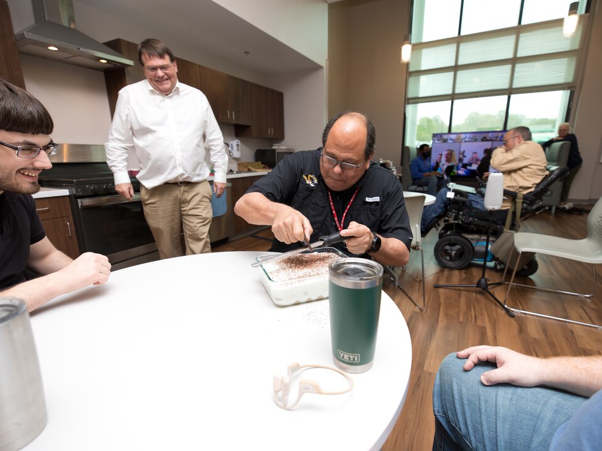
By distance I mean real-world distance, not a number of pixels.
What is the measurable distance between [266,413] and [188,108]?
2.13 meters

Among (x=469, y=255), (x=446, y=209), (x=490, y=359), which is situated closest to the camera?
(x=490, y=359)

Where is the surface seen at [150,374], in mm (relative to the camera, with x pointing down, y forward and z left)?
(264, 535, 264)

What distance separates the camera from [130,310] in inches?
29.4

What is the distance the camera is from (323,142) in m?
1.30

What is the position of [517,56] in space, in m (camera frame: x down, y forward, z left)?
(-3.79, 6.48, -4.86)

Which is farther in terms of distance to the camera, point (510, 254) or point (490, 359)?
point (510, 254)

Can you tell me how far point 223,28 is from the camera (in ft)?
10.9

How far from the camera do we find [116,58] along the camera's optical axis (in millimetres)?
2637

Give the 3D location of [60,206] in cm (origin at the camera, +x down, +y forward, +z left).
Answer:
(-14, 225, 177)

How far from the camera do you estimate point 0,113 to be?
0.82m

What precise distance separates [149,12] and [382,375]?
12.4 ft

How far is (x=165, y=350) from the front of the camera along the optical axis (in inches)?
23.6

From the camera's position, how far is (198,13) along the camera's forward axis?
297 cm

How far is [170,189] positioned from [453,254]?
267 cm

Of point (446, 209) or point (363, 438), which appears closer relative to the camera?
point (363, 438)

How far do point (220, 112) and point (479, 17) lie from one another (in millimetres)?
6792

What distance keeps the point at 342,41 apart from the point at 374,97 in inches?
59.5

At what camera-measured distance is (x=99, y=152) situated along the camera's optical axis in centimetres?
299

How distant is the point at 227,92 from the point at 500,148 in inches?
139

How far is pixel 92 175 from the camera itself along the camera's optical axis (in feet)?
8.77

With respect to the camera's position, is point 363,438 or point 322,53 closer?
point 363,438

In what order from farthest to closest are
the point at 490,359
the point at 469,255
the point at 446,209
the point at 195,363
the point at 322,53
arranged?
1. the point at 322,53
2. the point at 446,209
3. the point at 469,255
4. the point at 490,359
5. the point at 195,363
